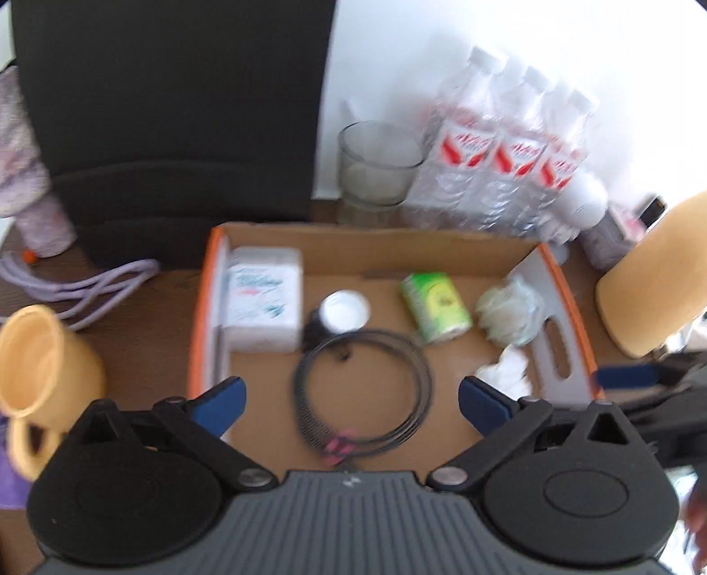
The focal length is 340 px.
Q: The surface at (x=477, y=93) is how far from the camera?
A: about 25.7 cm
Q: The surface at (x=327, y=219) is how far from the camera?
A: about 38.2 cm
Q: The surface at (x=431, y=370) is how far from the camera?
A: about 29.8 cm
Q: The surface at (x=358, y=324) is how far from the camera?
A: about 29.7 cm
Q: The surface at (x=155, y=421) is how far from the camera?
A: about 7.8 cm
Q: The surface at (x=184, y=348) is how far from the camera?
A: about 27.3 cm
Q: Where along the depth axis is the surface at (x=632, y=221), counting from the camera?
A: about 40.5 cm
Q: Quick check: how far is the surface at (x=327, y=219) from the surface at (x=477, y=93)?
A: about 21.6 cm
